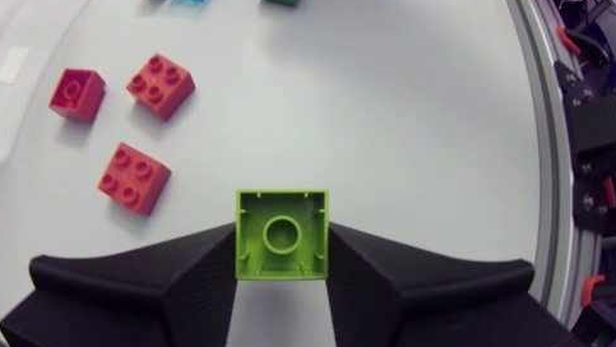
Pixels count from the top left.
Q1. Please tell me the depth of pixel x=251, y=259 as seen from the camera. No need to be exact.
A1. 10 centimetres

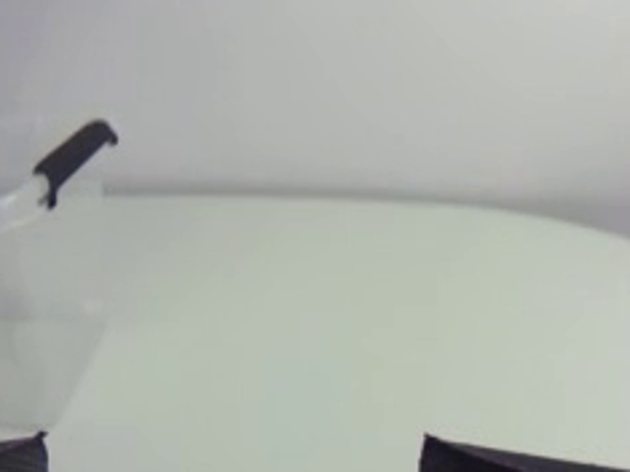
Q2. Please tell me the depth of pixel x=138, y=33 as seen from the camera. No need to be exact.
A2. 68 centimetres

